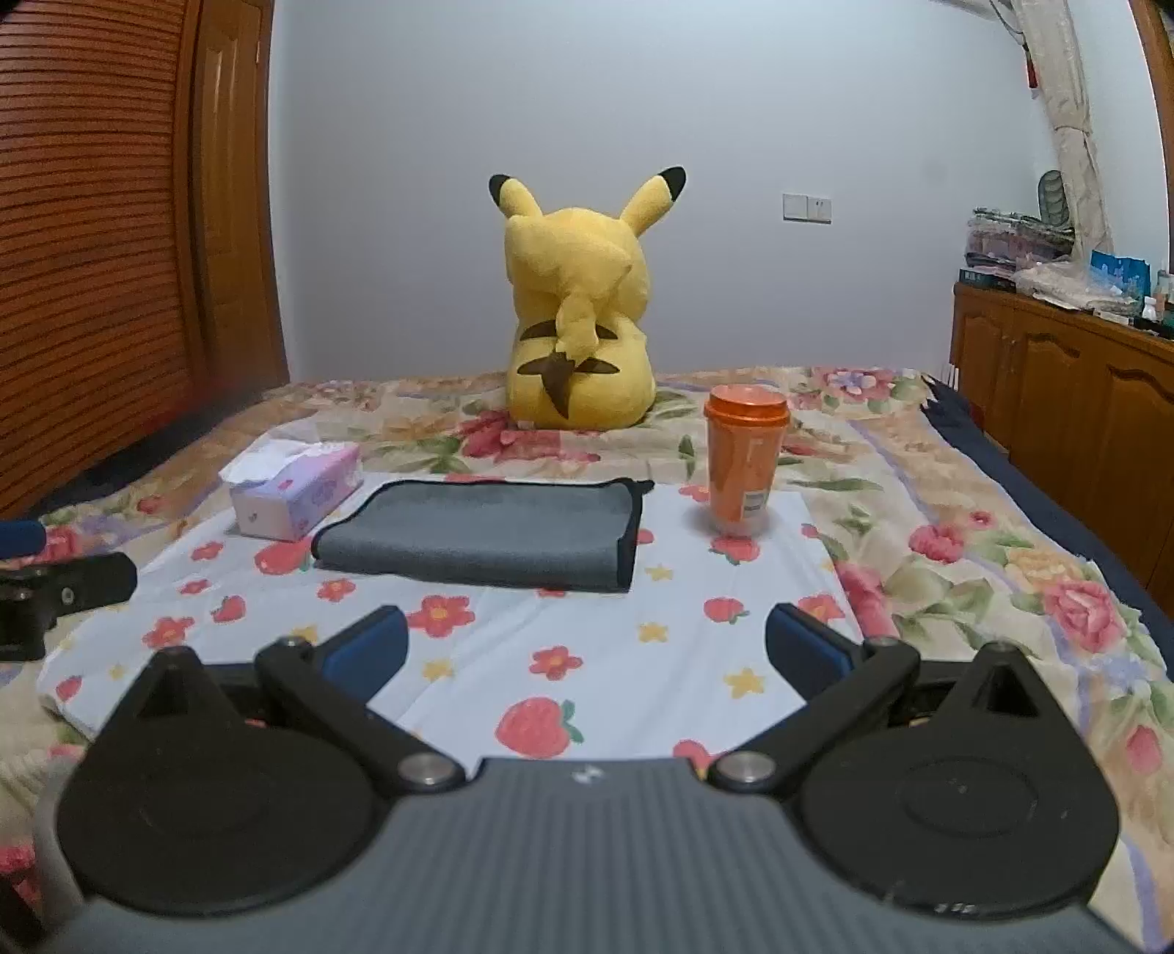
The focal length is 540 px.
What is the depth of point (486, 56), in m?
1.421
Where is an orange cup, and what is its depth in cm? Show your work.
Position in the image: (748, 415)
Edge pixels: (708, 460), (776, 460)
Span in pixels = 776 − 708 = 68 px
Physical span ≈ 6.5 cm
Distance = focal length × physical span ÷ span in pixels = 540 × 6.5 ÷ 68 = 51.6 cm
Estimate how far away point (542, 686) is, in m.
0.343
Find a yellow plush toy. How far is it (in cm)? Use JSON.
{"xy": [577, 269], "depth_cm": 74.4}
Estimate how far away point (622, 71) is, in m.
1.422
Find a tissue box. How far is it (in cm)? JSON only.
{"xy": [315, 478], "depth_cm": 54.3}
